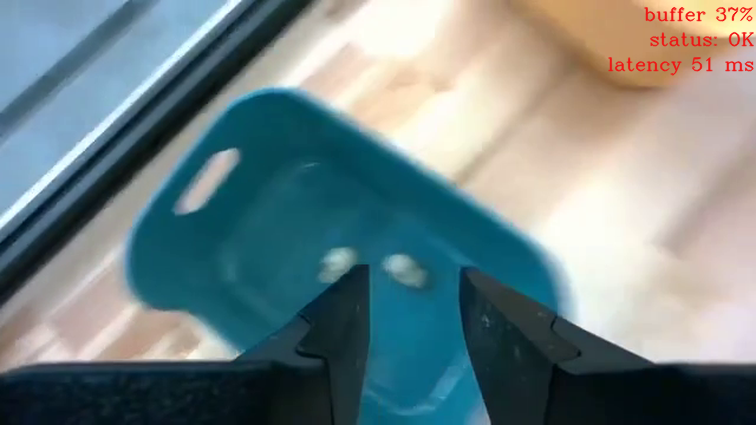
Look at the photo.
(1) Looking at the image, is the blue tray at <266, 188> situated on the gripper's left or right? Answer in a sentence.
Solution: Pretty sure it's left.
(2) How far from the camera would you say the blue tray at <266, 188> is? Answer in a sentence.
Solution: The depth is 199 mm.
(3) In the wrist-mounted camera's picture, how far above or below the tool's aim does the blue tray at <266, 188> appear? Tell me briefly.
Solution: Roughly 1 mm up.
